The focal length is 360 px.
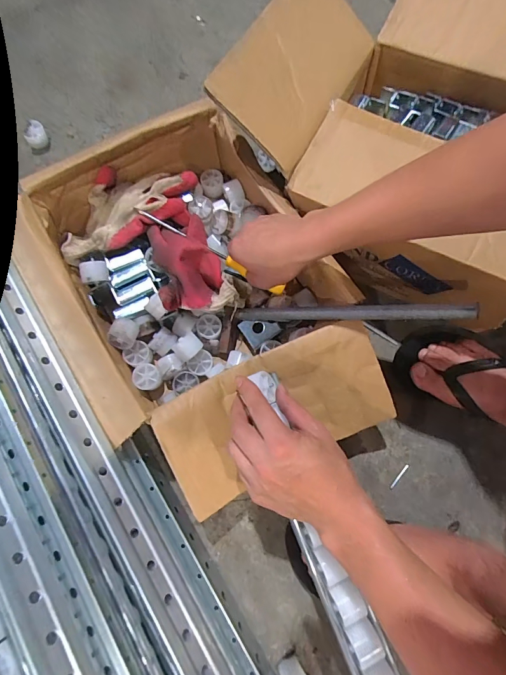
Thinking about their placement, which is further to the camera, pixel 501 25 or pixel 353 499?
pixel 501 25

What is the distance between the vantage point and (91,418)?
417mm

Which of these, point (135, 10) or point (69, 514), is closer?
point (69, 514)

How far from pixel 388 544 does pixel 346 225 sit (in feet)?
0.87

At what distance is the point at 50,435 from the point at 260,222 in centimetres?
32.8

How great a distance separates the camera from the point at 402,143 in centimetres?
43.1

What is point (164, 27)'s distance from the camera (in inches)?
28.71

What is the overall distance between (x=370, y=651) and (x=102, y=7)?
1.16 metres

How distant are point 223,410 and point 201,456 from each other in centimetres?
5.4

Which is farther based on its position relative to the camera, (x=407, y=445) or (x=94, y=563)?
(x=407, y=445)

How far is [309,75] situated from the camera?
462 mm

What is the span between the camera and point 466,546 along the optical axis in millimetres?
373

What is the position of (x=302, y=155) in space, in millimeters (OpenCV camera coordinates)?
(60, -223, 443)

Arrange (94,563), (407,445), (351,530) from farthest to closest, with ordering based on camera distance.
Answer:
(407,445) > (94,563) > (351,530)

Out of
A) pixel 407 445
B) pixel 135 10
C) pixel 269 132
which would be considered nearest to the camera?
pixel 269 132

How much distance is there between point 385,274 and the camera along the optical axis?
0.48 m

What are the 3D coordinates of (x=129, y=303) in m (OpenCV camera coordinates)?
(-0.166, -0.046, 0.484)

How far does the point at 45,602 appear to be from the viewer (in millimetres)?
320

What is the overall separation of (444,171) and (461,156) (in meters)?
0.01

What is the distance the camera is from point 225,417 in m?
0.41

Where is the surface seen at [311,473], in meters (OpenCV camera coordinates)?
(0.048, 0.113, 0.300)

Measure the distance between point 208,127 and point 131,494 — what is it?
1.573 ft

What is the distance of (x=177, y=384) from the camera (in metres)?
0.47
